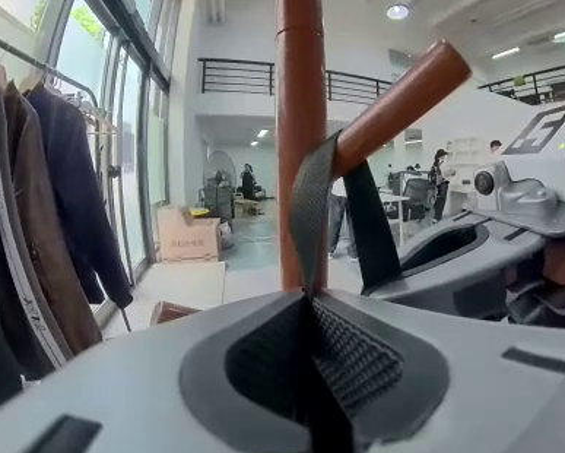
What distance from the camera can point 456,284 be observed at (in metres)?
0.089

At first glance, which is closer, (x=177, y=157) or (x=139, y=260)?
(x=139, y=260)

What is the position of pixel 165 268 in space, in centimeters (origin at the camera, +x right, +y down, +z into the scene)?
(-138.7, 52.8, 252.9)

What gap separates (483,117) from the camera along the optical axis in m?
3.456

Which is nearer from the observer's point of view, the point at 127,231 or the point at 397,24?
the point at 127,231

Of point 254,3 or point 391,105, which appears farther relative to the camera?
point 254,3

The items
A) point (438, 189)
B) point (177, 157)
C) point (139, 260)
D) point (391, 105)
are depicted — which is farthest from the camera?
point (177, 157)

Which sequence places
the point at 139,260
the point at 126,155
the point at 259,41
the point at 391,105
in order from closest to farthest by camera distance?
the point at 391,105 < the point at 126,155 < the point at 139,260 < the point at 259,41

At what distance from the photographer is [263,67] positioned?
406.9 centimetres

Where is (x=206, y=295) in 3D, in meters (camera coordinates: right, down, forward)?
(-0.702, 0.656, 2.026)

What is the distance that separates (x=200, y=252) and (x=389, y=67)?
621.7cm

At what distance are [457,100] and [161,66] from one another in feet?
21.094

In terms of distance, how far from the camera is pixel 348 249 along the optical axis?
2858mm

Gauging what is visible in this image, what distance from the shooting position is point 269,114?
14.422 feet

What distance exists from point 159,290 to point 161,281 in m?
0.174

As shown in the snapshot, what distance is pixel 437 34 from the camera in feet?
13.984

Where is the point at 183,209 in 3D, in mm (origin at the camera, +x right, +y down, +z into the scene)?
(-1246, -183, 2666)

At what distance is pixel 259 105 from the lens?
14.122 feet

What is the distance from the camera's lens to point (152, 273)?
7.771ft

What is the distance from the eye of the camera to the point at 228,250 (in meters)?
3.166

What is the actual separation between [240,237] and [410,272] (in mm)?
3774

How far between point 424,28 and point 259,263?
25.991 feet

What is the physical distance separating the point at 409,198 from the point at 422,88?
3107 mm
